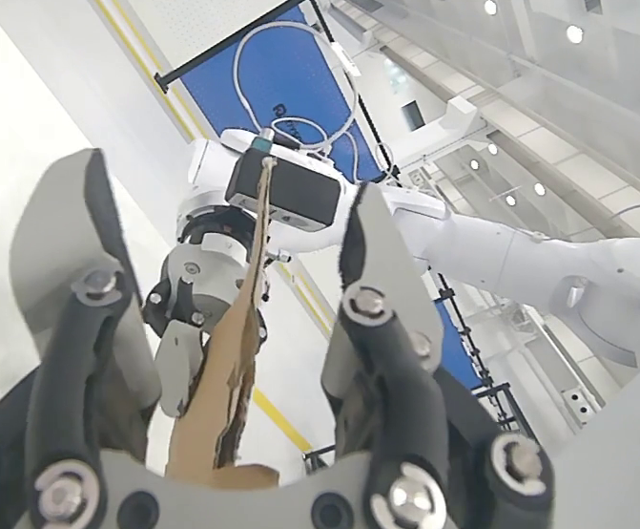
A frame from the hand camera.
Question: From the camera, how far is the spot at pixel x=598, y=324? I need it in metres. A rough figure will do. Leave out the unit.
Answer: 0.6

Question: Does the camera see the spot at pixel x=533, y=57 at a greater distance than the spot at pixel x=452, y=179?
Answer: No

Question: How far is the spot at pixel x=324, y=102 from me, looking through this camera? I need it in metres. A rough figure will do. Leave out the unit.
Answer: 3.0

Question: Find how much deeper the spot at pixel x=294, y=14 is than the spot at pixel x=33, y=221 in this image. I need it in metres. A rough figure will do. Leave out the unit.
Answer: 2.6

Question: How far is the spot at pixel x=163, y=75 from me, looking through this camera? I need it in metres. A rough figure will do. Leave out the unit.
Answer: 2.7

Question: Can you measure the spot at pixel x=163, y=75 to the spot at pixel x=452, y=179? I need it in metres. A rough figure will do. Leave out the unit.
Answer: 4.9

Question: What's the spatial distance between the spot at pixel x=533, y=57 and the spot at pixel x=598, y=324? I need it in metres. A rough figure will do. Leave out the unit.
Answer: 6.1

